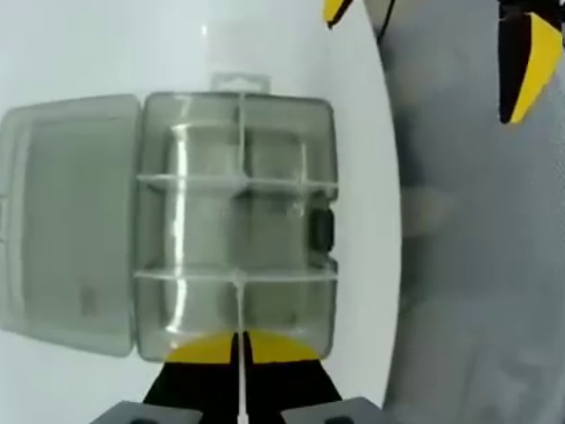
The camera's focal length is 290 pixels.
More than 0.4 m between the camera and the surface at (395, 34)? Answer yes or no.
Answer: No.
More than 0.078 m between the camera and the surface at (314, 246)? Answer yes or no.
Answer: Yes.
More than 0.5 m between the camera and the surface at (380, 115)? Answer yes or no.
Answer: No.
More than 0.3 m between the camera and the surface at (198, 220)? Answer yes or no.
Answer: No.
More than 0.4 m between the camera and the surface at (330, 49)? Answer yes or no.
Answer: No.
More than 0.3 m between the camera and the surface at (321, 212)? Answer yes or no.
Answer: No.
